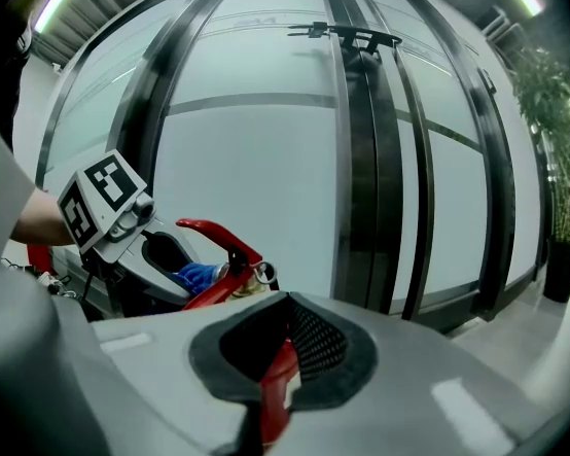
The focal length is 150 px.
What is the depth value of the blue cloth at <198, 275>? 17.1 centimetres.
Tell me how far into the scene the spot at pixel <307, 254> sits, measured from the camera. 42.5 centimetres.
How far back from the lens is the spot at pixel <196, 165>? 40.9 centimetres.
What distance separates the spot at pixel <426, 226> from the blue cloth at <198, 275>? 49.5 centimetres.
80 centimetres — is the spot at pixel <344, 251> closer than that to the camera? Yes.
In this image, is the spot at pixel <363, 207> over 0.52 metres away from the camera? No.
